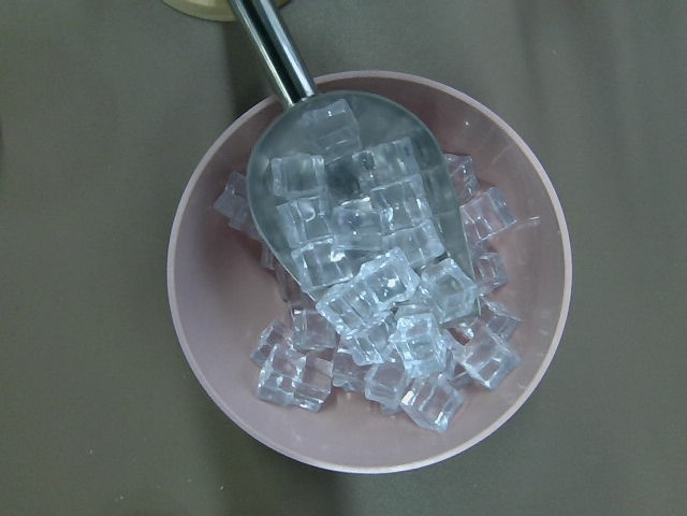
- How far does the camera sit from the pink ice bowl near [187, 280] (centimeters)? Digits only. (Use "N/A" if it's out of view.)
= 26.1
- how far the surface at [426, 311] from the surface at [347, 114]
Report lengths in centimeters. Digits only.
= 10.8
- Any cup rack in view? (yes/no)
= no
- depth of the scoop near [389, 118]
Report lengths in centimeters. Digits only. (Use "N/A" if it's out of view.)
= 24.4
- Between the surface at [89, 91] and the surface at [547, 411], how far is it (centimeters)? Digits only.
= 39.0
